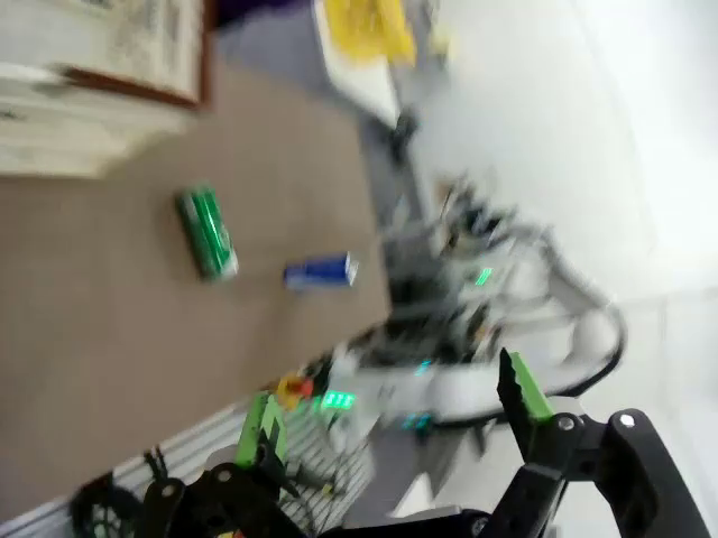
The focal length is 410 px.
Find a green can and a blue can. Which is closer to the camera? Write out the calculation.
Green can: pixel (198, 206), depth ~ 51.5 cm
Blue can: pixel (332, 271), depth ~ 67.9 cm
Comparison: 51.5 < 67.9
Closer to the camera: green can
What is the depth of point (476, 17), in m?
3.706
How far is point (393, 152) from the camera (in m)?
4.180
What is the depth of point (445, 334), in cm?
281.7
